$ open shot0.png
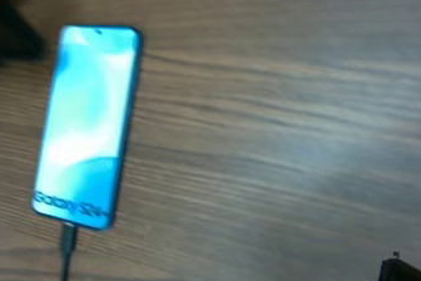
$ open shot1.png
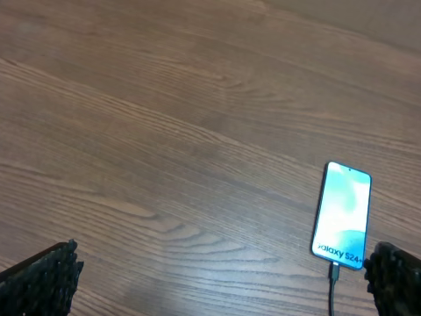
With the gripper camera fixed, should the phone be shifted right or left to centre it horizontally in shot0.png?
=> Right.
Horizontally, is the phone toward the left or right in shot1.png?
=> Right.
